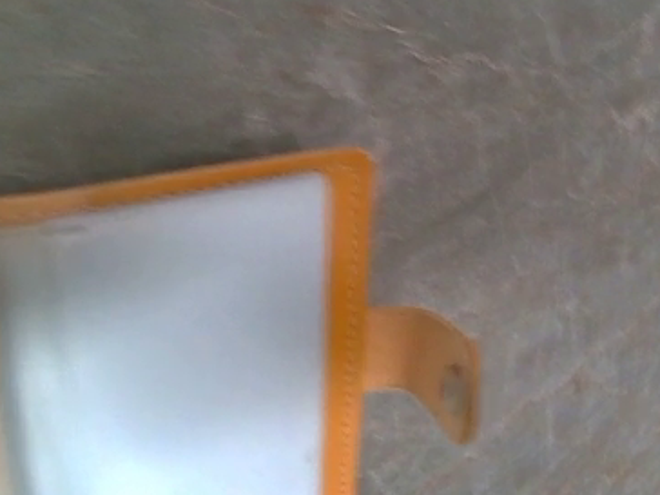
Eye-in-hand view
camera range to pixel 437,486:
22.2 centimetres
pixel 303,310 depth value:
14.9 centimetres
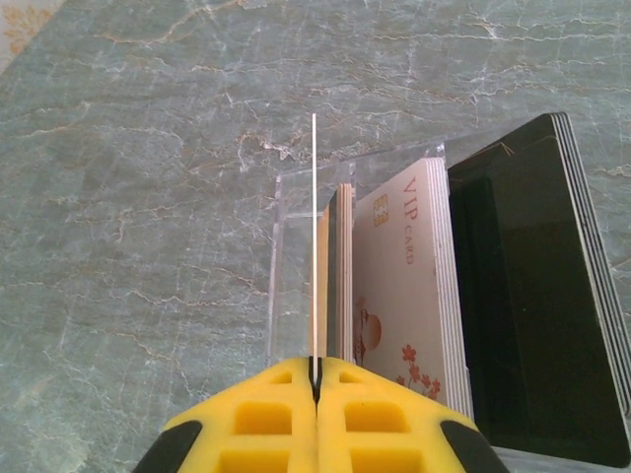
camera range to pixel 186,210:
22.7 centimetres
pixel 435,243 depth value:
12.2 centimetres
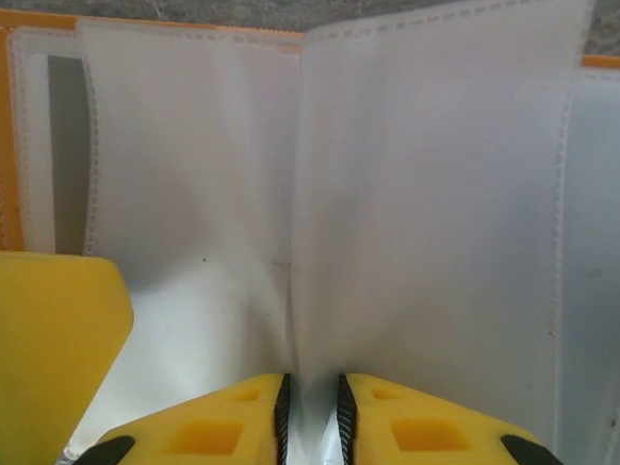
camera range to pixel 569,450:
8.4 centimetres
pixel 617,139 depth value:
7.1 centimetres
